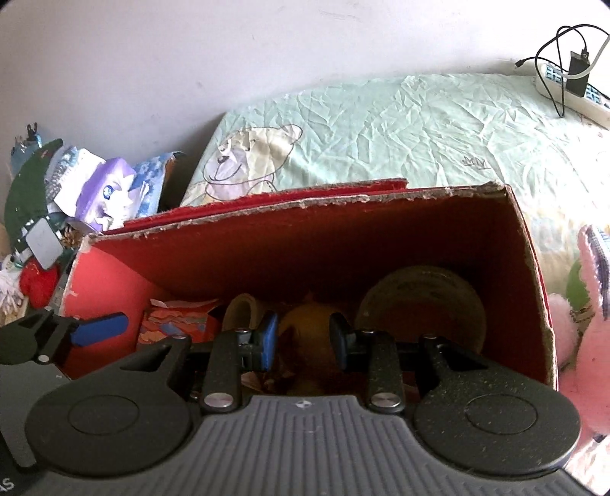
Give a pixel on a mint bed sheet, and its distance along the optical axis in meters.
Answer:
(419,125), 0.336 meters

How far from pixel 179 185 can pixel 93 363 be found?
48.7 centimetres

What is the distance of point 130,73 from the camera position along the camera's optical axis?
424 mm

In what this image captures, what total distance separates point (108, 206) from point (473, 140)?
0.584 meters

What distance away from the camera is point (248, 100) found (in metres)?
0.494

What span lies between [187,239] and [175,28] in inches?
17.80

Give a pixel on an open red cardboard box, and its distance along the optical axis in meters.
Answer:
(114,274), 0.217 meters

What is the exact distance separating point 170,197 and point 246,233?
0.482 metres

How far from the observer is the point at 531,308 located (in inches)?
3.41

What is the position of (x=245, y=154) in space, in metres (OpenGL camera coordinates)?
(-0.087, 0.137, -0.401)

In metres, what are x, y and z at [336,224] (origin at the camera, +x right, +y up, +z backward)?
(0.017, 0.012, -0.149)

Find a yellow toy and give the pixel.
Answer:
(305, 327)

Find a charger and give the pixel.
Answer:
[572, 83]

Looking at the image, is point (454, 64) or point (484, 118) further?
point (454, 64)

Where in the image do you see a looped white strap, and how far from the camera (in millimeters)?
(238, 309), 230 millimeters

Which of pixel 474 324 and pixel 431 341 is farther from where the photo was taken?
pixel 474 324

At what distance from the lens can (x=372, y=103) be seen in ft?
1.269

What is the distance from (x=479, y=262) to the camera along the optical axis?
15.6 centimetres

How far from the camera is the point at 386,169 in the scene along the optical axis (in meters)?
0.311

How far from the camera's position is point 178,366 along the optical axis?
6.9 centimetres

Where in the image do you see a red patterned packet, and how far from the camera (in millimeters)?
[175,321], 224 millimeters

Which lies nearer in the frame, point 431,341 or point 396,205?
point 431,341

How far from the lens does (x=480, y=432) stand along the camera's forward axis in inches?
1.57
